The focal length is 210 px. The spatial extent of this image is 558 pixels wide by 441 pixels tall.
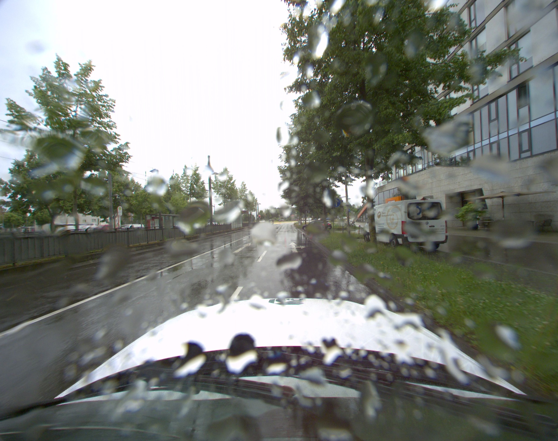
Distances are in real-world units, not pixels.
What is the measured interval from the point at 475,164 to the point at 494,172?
7.01 feet

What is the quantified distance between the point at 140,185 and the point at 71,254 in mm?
40275

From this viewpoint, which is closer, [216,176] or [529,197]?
[529,197]

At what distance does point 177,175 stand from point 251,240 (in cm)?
4563

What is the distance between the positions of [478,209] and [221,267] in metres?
20.7

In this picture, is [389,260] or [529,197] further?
[529,197]

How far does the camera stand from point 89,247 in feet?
27.2

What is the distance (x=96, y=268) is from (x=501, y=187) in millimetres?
25157

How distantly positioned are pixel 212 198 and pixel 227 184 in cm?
515

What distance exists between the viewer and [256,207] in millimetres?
48676

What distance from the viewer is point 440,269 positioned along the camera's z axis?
5.06 m

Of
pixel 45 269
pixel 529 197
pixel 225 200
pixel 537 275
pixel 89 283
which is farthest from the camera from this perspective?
pixel 225 200

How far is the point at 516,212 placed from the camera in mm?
14858

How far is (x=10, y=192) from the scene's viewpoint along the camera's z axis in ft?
83.8

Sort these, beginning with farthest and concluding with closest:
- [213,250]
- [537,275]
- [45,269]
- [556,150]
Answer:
[556,150] > [213,250] > [45,269] > [537,275]

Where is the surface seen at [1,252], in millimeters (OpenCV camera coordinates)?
(-7736, 894, 5746)

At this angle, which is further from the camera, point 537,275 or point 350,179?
point 350,179

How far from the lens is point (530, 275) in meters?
5.29

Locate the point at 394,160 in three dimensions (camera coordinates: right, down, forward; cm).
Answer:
(393, -205, 735)

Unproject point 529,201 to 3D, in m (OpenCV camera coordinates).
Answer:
(16.62, -1.20, 14.09)

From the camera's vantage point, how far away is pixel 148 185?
48001mm

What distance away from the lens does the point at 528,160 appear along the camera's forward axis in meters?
14.0

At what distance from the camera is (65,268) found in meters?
7.11
